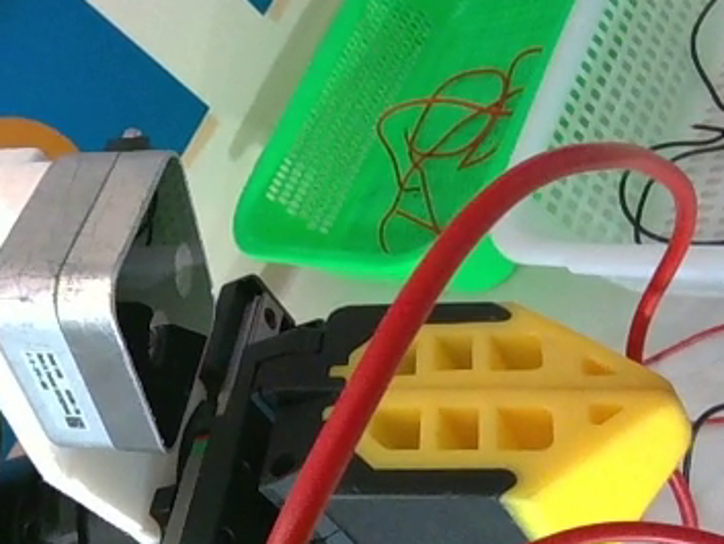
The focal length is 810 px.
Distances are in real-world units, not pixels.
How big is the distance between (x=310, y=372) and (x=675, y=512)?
13.40 inches

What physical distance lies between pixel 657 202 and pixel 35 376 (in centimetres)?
47.9

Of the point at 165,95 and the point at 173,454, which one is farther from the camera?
the point at 165,95

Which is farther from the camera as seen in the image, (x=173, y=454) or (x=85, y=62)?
(x=85, y=62)

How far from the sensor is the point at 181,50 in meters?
0.738

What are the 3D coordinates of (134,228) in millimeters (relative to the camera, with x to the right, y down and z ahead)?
(-38, -7, 130)

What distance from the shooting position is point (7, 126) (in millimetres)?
637

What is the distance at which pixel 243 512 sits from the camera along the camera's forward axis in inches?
5.99

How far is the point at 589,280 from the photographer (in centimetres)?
55.7

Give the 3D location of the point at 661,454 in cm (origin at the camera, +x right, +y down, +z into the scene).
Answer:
(5.4, 3.3, 15.2)

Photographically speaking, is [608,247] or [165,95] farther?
[165,95]

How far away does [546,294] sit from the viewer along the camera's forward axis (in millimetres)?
571

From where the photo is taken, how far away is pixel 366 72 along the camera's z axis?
2.509 feet

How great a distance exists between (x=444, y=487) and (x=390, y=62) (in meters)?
0.682

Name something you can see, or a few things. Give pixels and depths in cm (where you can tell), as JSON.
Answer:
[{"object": "bright green perforated plastic basket", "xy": [413, 64], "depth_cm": 79.7}, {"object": "thin red flexible cable", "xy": [304, 516]}]

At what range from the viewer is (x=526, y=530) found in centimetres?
14.3

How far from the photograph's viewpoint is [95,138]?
69.0 centimetres

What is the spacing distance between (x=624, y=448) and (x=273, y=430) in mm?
67
